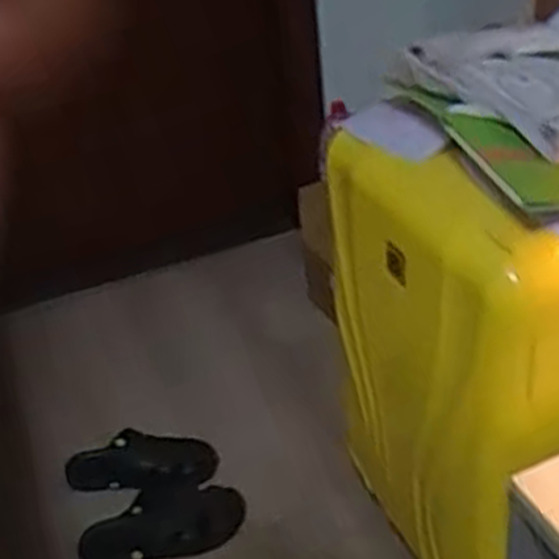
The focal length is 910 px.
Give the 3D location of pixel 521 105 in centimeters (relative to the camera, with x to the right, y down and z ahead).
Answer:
(25.2, -18.1, 93.7)

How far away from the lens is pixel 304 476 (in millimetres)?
1421

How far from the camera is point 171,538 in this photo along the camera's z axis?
1399 mm

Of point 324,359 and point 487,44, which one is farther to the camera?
point 324,359

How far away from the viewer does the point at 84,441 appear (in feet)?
4.945

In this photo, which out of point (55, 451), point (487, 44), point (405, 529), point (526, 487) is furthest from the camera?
point (55, 451)

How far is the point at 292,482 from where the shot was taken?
1424 millimetres

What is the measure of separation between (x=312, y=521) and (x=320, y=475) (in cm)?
7.3

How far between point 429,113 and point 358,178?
134 mm

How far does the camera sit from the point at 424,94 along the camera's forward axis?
0.998 m

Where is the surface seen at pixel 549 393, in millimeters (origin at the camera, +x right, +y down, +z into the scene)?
(266, 113, 892)

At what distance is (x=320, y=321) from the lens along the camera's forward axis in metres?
1.571

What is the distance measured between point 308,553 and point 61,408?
494 mm

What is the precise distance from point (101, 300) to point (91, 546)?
22.28 inches

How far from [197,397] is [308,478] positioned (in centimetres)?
24.3

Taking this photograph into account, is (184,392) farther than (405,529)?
Yes

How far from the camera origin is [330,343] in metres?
1.559

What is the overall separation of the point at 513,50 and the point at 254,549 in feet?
2.699

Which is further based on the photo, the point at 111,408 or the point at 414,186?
the point at 111,408

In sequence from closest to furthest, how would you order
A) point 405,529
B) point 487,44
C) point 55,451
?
point 487,44, point 405,529, point 55,451

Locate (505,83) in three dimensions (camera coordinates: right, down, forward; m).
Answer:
(0.236, -0.204, 0.936)

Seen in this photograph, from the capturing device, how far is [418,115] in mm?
1002

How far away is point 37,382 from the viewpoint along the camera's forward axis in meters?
1.574
